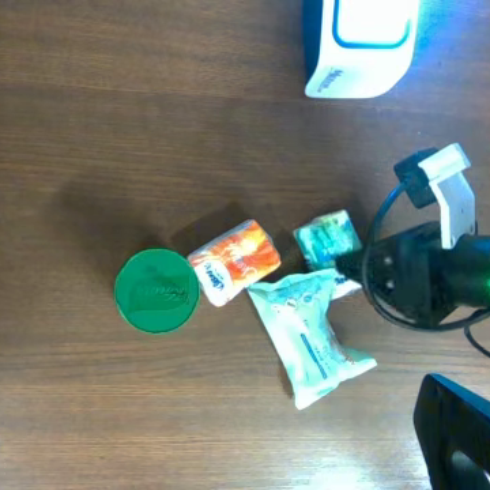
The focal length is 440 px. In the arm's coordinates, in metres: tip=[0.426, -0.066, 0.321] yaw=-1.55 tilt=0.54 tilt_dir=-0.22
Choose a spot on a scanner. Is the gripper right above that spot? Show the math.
Scanner: pixel (361, 44)
Spot straight below the gripper: (156, 310)
Gap right in the picture ≈ 0.178 m
Gap up in the picture ≈ 0.233 m
Picture right, in the arm's axes = (cos(yaw), sin(yaw)) = (cos(-1.55), sin(-1.55)) = (0.021, -1.000)
Picture up, in the arm's axes = (-sin(yaw), cos(yaw)) = (1.000, 0.021)
Move = gap right × picture right + gap up × picture up = 0.178 × (0.021, -1.000) + 0.233 × (1.000, 0.021) = (0.237, -0.173) m
Target = tip + move = (0.426, -0.066) + (0.237, -0.173) = (0.663, -0.239) m
Length of the move = √(0.237² + (-0.173)²) = 0.293 m
Lined up (within 0.02 m)? 0.293 ≥ 0.02, so no
